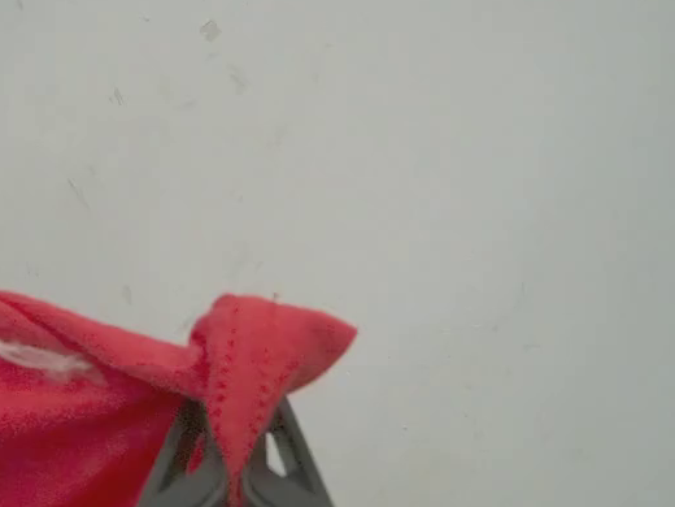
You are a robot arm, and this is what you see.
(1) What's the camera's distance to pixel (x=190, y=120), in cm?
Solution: Pixel (x=190, y=120) sits about 55.2 centimetres away.
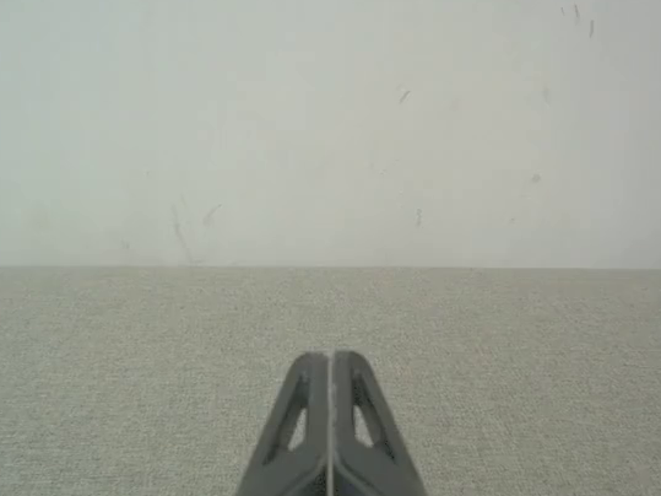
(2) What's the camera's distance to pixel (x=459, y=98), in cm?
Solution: Pixel (x=459, y=98) sits about 62.1 centimetres away.
